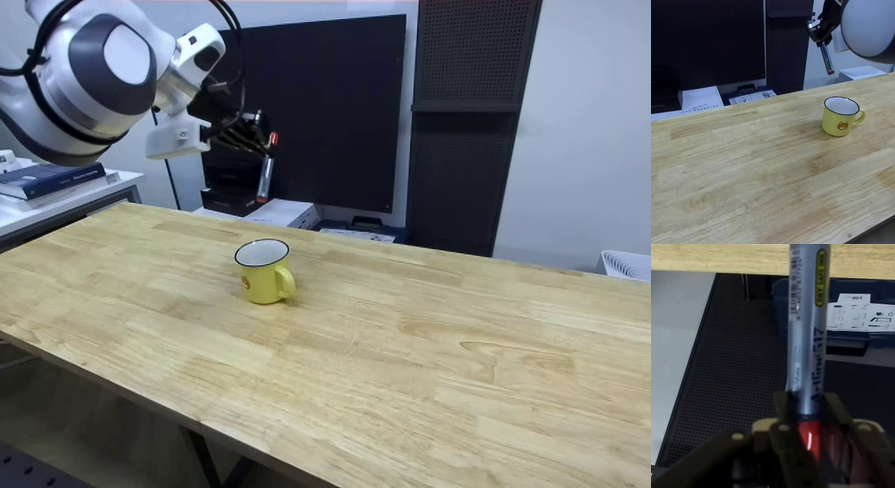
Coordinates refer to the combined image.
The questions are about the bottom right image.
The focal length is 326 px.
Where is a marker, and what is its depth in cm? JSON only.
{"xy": [810, 326], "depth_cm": 14.9}
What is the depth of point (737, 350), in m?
1.008
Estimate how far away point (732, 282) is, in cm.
111.3
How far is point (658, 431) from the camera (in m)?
0.969
